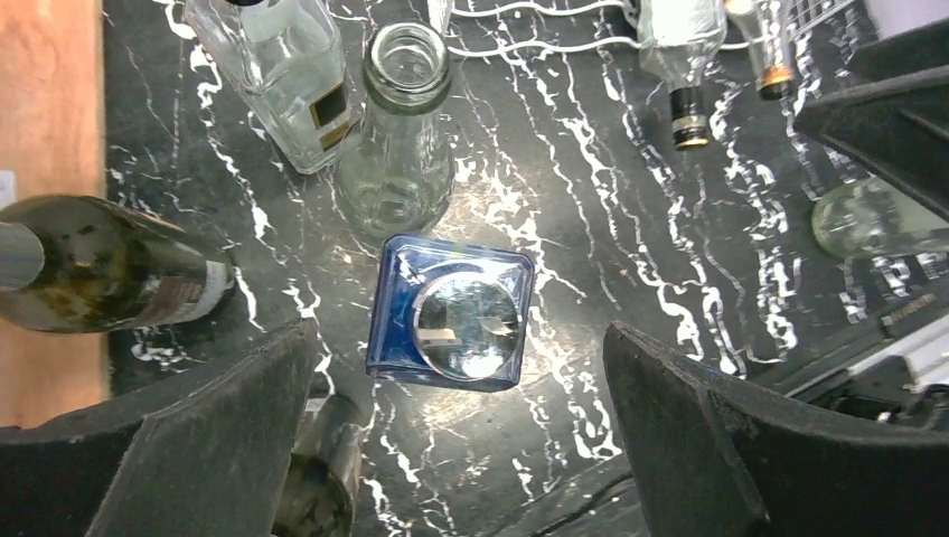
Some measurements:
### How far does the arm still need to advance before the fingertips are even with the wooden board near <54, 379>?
10.0 centimeters

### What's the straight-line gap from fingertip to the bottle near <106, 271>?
20.1 centimeters

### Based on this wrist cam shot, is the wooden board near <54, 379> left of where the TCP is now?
yes

